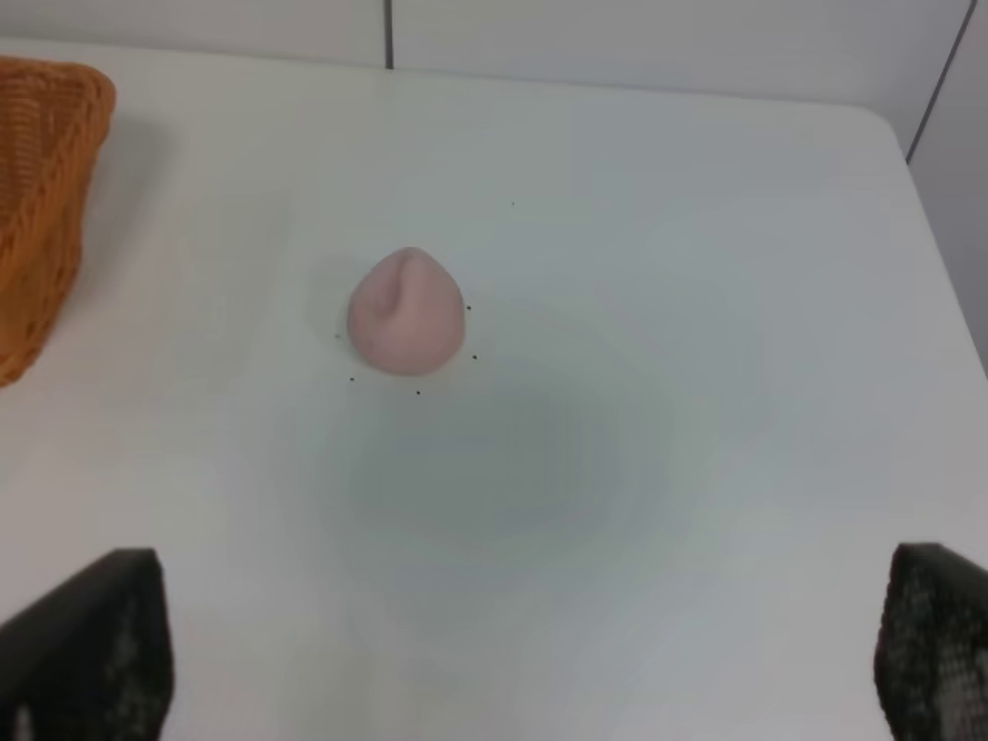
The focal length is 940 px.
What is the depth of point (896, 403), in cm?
50.0
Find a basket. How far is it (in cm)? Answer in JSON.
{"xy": [39, 201], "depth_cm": 45.0}
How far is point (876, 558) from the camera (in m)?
0.437
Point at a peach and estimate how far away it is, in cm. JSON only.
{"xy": [406, 311], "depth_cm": 47.9}
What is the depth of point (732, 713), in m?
0.385
